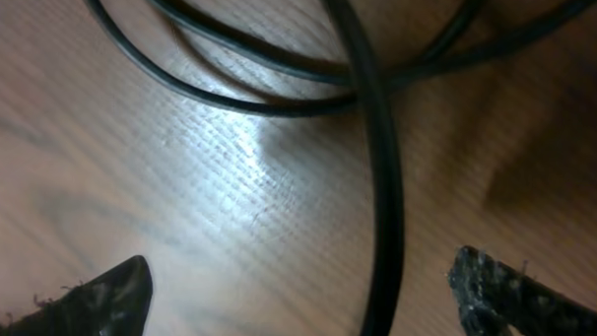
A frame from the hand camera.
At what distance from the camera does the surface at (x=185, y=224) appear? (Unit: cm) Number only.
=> 15.3
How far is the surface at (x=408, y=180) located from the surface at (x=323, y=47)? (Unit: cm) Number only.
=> 5.6
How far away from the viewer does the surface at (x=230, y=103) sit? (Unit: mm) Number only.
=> 120
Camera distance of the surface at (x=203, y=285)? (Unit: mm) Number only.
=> 168
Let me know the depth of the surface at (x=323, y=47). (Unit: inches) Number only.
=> 4.2
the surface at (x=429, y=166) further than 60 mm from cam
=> yep
